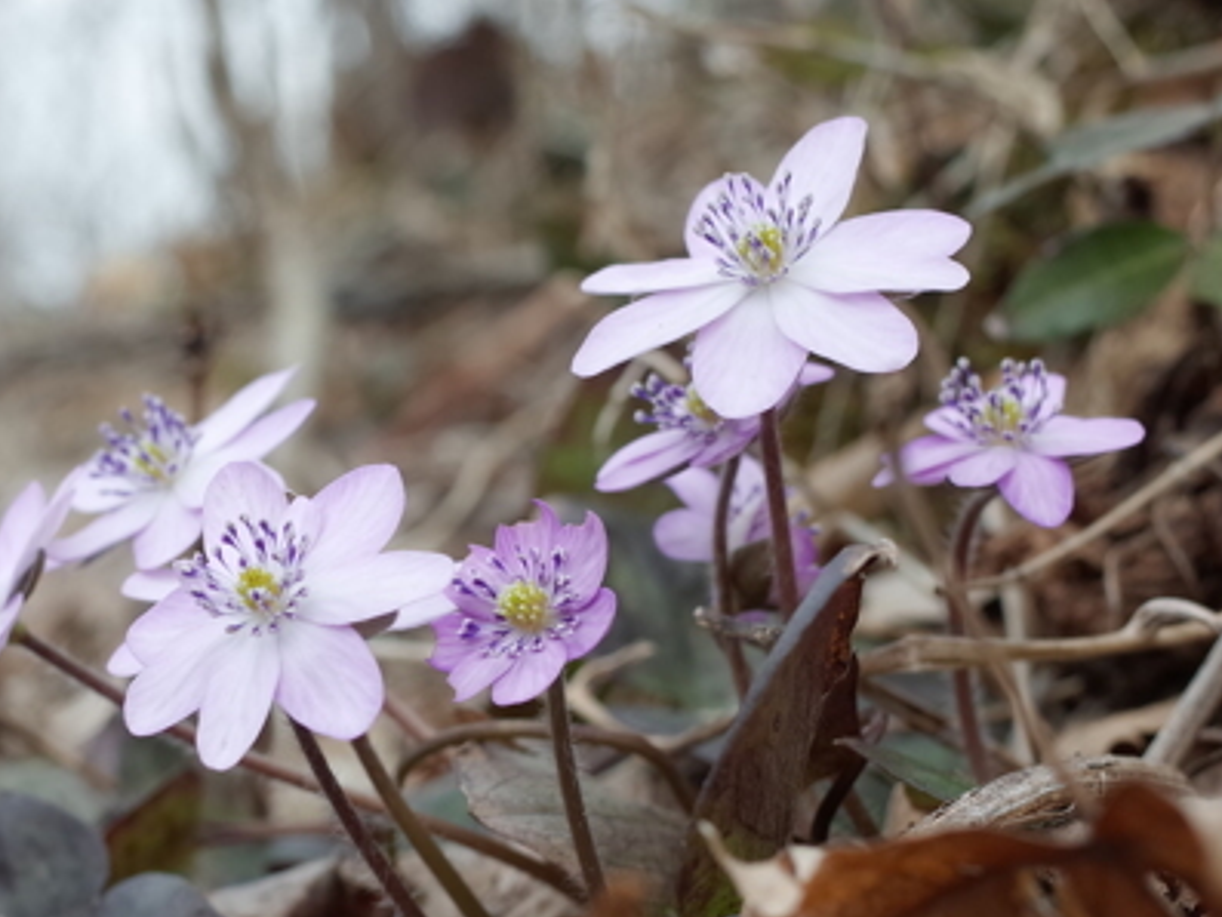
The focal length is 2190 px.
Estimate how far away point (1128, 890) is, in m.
0.085
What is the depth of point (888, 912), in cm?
9.2
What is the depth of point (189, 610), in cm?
10.5
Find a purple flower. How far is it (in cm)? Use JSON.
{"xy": [783, 281], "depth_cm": 10.6}
